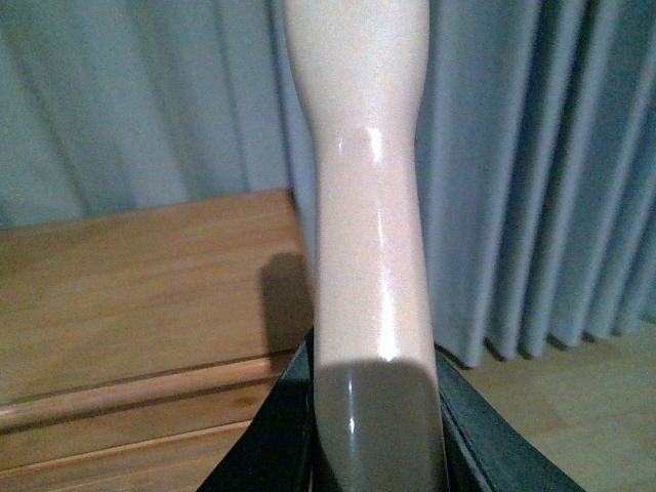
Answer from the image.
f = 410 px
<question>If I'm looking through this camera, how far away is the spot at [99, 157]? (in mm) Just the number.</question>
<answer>655</answer>
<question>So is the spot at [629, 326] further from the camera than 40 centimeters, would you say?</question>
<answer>Yes.</answer>
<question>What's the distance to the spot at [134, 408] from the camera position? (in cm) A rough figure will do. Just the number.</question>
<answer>38</answer>
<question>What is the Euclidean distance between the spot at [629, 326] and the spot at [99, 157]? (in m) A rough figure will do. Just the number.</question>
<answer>1.20</answer>
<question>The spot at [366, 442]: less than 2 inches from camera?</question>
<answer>No.</answer>
